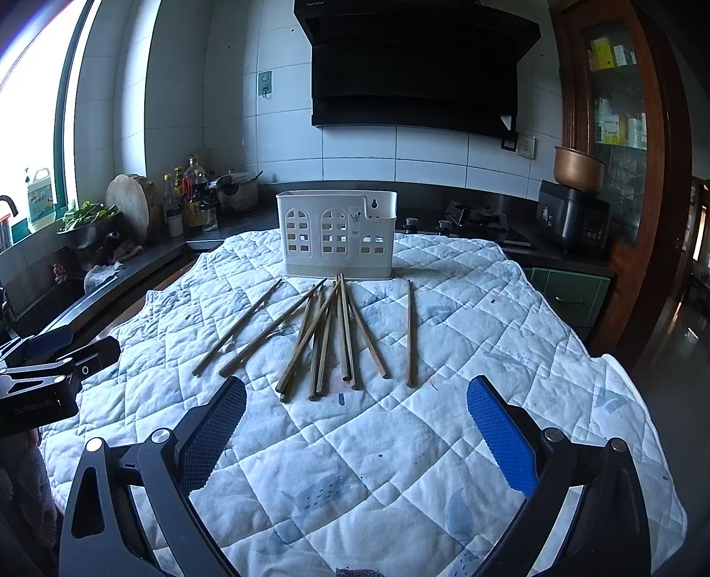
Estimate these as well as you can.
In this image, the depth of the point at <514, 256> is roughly 696mm.
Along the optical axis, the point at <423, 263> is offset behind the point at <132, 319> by 176mm.
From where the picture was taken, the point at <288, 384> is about 253mm away.
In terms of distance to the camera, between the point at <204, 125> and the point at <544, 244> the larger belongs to the point at <204, 125>.
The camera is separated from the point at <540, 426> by 191mm.
